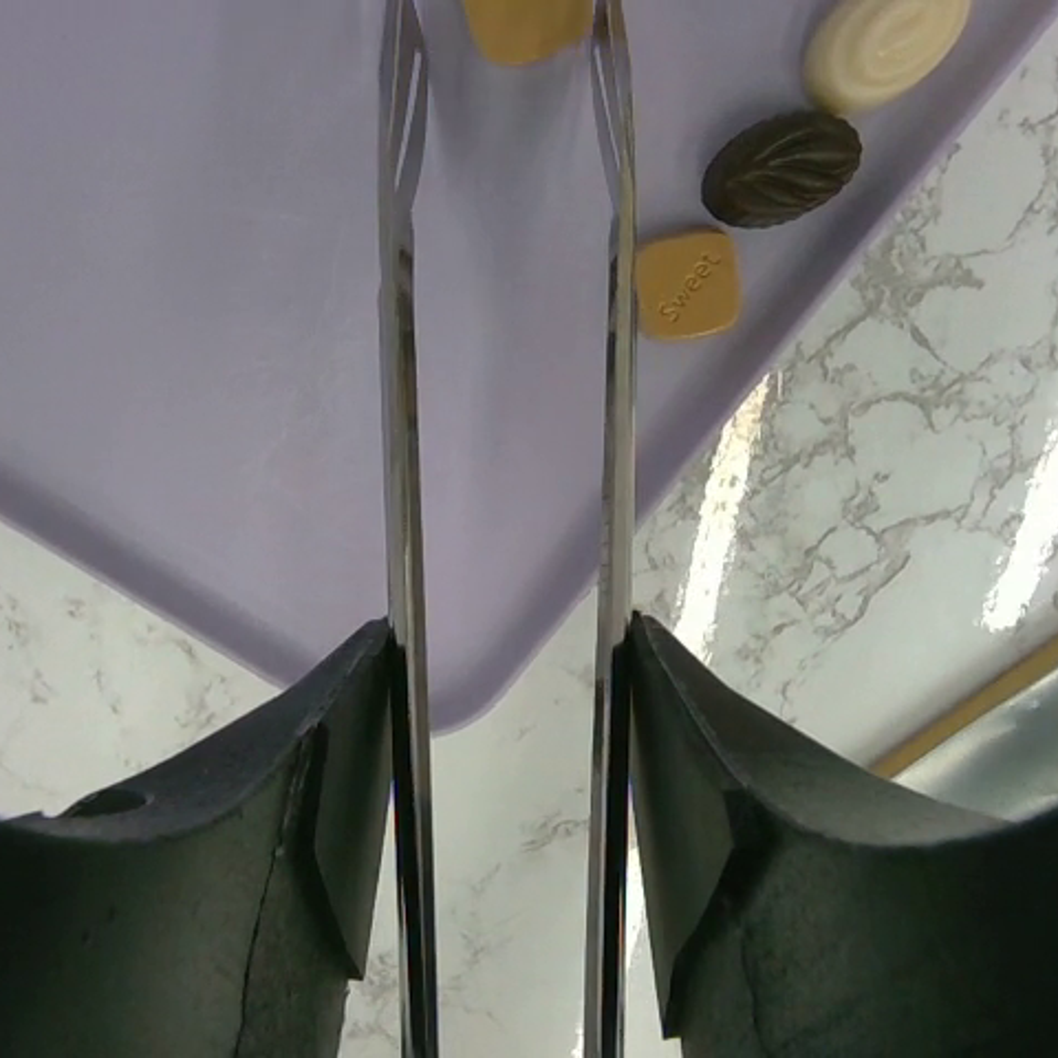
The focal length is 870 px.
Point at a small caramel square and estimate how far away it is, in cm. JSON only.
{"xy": [688, 274], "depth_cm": 21.3}
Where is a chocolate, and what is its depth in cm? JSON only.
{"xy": [792, 159], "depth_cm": 19.9}
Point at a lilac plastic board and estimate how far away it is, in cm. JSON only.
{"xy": [91, 230], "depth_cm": 21.6}
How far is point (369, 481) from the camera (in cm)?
23.9
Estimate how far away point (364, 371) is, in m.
0.228
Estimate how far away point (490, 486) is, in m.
0.239
